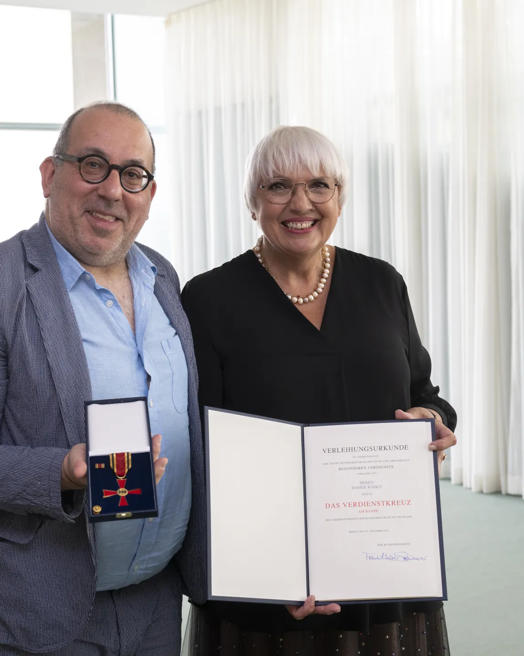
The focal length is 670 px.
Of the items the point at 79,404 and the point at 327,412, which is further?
the point at 327,412

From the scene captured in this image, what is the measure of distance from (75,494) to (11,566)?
8.2 inches

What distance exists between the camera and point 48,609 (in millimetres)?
1310

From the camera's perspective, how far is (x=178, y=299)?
168 centimetres

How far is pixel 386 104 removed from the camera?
16.4 feet

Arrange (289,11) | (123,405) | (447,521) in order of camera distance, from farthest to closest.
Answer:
(289,11) > (447,521) > (123,405)

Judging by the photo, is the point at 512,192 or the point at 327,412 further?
the point at 512,192

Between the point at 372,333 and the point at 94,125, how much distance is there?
0.83m

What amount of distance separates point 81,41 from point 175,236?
200 centimetres

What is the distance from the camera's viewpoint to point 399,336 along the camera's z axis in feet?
5.86

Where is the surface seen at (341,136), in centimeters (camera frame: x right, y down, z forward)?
(62, -149, 525)

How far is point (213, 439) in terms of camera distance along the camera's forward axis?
1314mm

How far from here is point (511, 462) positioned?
4422 millimetres

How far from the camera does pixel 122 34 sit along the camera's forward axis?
6.44m

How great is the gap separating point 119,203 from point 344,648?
3.80ft

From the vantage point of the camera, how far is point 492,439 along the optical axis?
14.8 ft

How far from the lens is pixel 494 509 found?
423cm

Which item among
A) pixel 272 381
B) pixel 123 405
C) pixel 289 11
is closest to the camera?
pixel 123 405

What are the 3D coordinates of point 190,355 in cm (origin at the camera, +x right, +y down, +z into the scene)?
(-16, 6, 154)

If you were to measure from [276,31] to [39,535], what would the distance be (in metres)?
5.22

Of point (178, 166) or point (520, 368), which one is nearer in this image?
point (520, 368)

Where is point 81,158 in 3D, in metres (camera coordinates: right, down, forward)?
(-0.38, -0.36, 1.43)

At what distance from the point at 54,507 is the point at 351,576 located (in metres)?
0.61
